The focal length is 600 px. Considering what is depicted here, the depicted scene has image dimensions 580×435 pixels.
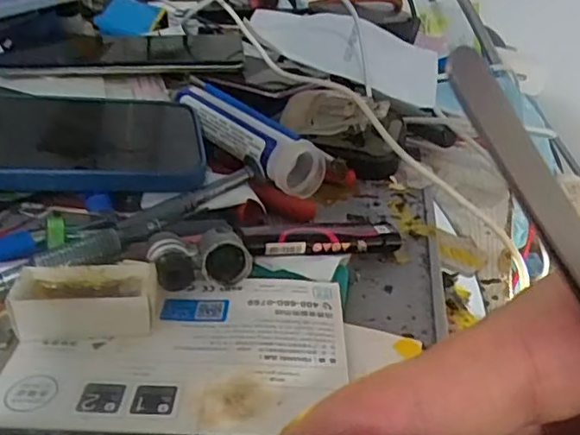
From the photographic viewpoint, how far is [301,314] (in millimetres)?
227

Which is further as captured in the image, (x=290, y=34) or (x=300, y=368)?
(x=290, y=34)

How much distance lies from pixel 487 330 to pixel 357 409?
0.028 meters

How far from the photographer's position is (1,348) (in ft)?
0.722

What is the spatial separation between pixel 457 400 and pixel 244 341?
4.72 inches

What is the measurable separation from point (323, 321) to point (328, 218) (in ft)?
0.348

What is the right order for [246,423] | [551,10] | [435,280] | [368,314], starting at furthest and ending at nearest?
[551,10] → [435,280] → [368,314] → [246,423]

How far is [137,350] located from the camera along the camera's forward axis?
207 mm

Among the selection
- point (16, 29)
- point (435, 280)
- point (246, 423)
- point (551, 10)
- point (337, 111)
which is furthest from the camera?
point (551, 10)

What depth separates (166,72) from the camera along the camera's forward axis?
0.404 m

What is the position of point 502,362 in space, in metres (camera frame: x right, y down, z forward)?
(0.037, 0.025, 0.104)

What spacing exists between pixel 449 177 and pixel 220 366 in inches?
9.89

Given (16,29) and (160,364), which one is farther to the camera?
(16,29)

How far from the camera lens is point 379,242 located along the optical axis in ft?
0.931

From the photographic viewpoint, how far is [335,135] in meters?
0.356

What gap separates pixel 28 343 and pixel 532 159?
40.3 cm

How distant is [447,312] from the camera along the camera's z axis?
0.258 meters

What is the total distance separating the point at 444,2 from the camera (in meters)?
0.727

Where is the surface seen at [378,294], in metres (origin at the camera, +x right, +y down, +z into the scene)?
(0.039, 0.034, 0.262)

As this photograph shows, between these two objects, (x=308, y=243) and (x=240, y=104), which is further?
(x=240, y=104)

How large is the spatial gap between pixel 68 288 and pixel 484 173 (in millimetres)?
289

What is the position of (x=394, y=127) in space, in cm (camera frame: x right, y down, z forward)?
(6.7, -5.7, 37.8)

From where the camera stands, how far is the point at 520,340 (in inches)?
4.16
